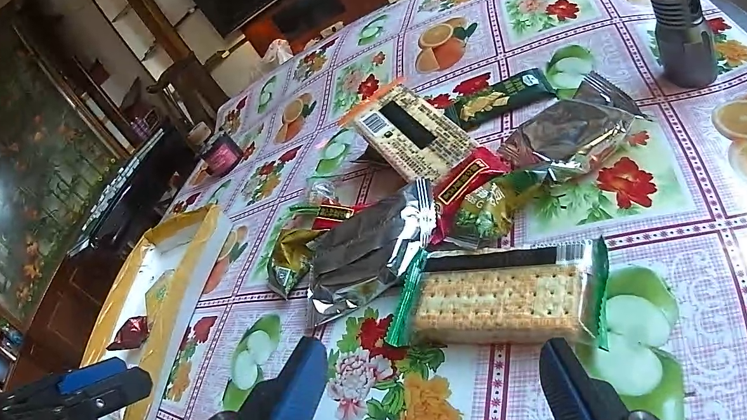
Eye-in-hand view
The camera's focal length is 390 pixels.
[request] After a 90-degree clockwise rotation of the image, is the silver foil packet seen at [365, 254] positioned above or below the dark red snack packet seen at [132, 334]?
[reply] below
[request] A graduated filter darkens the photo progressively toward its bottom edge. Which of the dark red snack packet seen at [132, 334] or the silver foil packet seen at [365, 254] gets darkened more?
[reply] the dark red snack packet
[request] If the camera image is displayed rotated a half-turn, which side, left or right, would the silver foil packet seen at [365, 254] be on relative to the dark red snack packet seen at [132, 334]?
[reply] left
